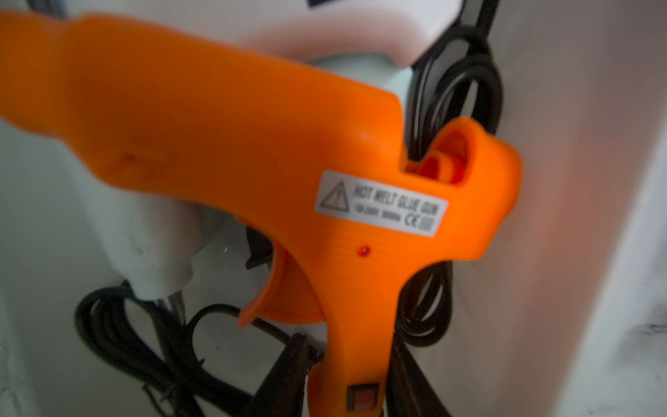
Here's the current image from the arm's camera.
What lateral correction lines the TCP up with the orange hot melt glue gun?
My estimate is 12 mm right.

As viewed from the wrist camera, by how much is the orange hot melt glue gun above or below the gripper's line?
65 mm up relative to the gripper axis.

